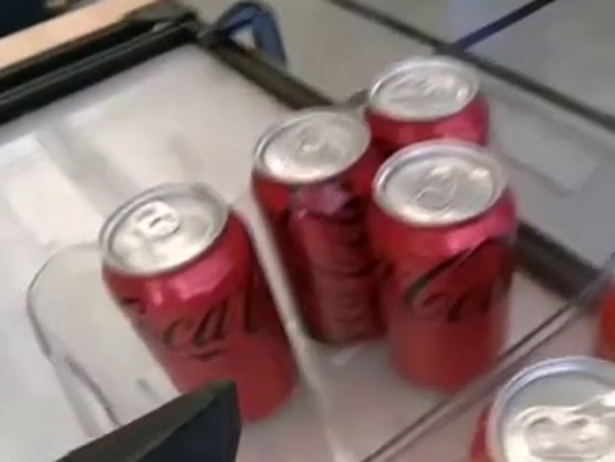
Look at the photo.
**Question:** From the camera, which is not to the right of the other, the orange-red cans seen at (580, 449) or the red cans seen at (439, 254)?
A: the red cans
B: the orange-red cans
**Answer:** A: the red cans

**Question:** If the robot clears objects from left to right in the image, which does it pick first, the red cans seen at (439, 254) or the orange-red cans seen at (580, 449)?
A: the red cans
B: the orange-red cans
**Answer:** A: the red cans

